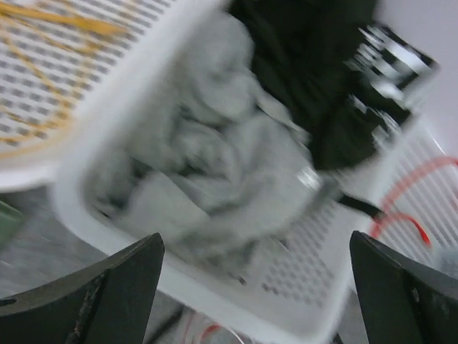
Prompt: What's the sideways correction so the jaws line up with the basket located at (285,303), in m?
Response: The lateral offset of the basket located at (285,303) from the gripper fingertips is 0.028 m right.

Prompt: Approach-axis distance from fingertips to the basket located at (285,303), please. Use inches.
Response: In the pointing direction, the distance still to close between the jaws and the basket located at (285,303) is 2.0 in.

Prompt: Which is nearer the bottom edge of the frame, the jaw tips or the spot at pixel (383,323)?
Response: The spot at pixel (383,323) is closer to the bottom edge than the jaw tips.

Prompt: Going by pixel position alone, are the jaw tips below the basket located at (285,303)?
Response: No.

